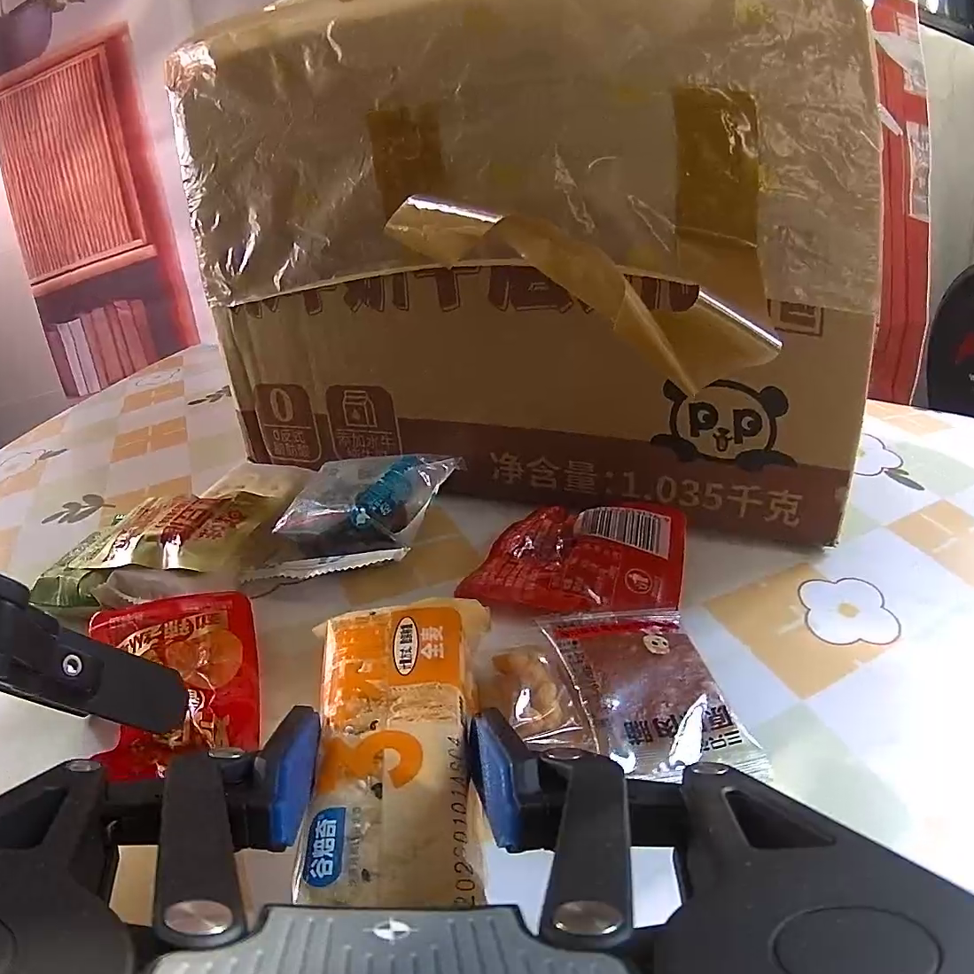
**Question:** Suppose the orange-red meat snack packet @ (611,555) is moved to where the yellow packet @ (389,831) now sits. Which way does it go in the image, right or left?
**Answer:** left

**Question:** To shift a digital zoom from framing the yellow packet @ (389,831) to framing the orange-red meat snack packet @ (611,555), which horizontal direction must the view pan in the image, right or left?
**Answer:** right

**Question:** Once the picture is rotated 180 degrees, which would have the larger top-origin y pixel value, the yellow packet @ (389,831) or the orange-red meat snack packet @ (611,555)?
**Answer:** the orange-red meat snack packet

